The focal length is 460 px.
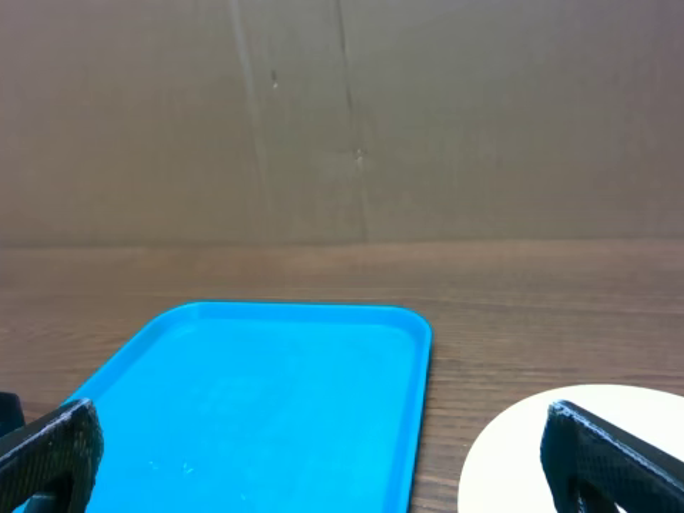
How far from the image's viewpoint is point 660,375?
0.353m

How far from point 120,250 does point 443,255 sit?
536 millimetres

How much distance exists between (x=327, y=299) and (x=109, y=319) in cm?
26.8

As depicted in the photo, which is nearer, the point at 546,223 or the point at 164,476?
the point at 164,476

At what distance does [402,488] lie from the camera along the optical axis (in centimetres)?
27.6

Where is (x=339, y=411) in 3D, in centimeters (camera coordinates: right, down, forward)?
(-0.2, 11.9, 35.6)

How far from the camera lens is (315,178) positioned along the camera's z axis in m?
0.640

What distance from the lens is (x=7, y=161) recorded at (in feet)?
2.615

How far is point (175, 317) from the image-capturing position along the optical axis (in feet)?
1.655

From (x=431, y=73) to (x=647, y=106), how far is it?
0.229 m

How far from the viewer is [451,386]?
0.369 meters

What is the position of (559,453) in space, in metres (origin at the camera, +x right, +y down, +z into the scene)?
(0.042, 0.038, 0.091)

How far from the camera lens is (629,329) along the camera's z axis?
40.7 centimetres

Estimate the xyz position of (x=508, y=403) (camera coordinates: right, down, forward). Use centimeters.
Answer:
(12.2, 10.9, 34.6)

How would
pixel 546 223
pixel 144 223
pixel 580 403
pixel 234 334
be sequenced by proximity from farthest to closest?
pixel 144 223 > pixel 546 223 > pixel 234 334 > pixel 580 403

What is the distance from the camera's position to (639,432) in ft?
0.922

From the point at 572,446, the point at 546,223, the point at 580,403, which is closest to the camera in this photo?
the point at 572,446

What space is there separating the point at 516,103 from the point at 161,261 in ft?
1.746

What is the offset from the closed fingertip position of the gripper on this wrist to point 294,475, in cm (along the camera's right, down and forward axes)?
(-2.7, 11.2, 21.2)

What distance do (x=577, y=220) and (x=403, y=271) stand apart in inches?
8.54

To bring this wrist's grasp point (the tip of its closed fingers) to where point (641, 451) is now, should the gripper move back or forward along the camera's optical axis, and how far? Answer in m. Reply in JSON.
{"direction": "back", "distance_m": 0.023}

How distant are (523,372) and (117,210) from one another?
0.680 meters

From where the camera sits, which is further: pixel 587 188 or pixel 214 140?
pixel 214 140

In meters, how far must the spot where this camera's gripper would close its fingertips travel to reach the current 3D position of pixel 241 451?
0.267

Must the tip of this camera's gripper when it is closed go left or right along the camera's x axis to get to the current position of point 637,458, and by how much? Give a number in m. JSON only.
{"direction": "right", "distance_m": 0.049}

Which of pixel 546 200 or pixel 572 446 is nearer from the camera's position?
pixel 572 446

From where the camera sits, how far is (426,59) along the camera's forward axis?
53.7cm
